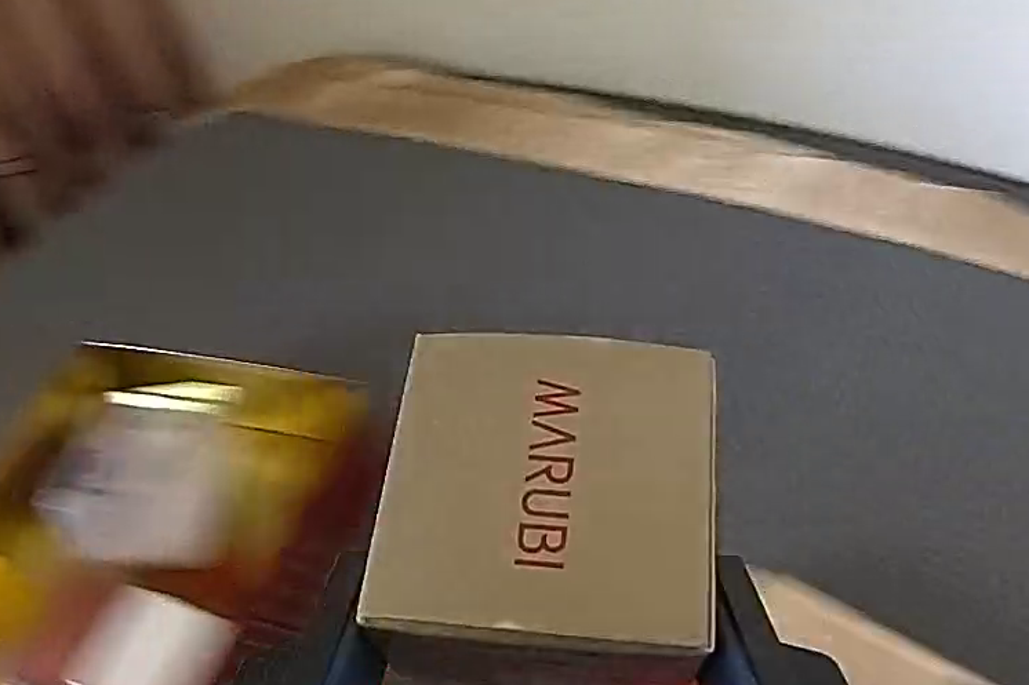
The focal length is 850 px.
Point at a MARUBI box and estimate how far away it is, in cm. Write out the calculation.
Position in the image: (545, 498)
Edge pixels: (380, 509), (713, 530)
Apparent size = sqrt((713 - 380)^2 + (530 - 509)^2) = 334 px
Physical size: about 4.2 cm
Depth = focal length * physical size / apparent size = 850 * 4.2 / 334 = 10.7 cm
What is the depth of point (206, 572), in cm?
30.1
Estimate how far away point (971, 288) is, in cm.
34.5
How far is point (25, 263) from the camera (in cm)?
51.7
